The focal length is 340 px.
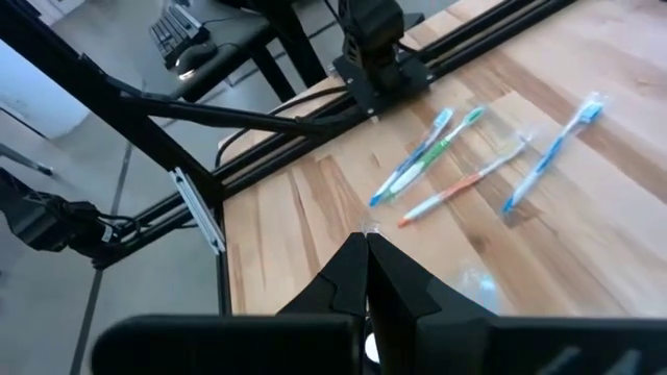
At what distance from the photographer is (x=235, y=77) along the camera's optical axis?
2.826 metres

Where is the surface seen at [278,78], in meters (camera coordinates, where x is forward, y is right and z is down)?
(1.482, -0.242, -0.483)

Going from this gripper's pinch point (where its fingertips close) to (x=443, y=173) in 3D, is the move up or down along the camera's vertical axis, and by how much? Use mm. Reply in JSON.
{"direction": "up", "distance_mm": 39}

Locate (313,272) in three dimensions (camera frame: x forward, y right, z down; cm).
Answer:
(44.6, -2.7, 11.0)

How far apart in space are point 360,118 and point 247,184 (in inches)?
9.02

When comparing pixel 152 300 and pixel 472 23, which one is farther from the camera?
pixel 152 300

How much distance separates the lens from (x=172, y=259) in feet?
5.991

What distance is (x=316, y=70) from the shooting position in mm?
1017

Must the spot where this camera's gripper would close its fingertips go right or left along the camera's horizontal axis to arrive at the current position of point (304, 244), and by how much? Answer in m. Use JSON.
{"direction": "left", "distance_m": 0.052}

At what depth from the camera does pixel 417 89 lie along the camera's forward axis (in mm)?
539

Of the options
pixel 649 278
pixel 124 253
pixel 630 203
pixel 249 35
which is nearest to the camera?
pixel 649 278

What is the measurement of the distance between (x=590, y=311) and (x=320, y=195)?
0.348m

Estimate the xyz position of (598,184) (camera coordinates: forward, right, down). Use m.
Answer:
(0.360, 0.285, -0.004)

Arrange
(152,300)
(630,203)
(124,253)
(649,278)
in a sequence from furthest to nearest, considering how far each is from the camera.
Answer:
(152,300) > (124,253) > (630,203) > (649,278)

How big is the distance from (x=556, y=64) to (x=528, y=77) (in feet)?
0.130

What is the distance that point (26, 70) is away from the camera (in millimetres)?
3182

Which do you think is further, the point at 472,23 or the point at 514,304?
the point at 472,23

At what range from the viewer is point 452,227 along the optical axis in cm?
40.1

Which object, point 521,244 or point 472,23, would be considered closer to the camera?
point 521,244

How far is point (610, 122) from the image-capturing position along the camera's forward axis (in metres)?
0.394

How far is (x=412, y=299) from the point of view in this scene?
64 millimetres

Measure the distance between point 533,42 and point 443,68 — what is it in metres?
0.136

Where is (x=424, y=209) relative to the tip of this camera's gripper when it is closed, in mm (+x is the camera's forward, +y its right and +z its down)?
(319, 104, 8)

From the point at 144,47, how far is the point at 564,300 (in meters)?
1.285

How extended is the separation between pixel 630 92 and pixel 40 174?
429.0 cm

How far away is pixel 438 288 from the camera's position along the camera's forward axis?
0.225 feet

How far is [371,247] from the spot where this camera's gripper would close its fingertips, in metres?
0.016
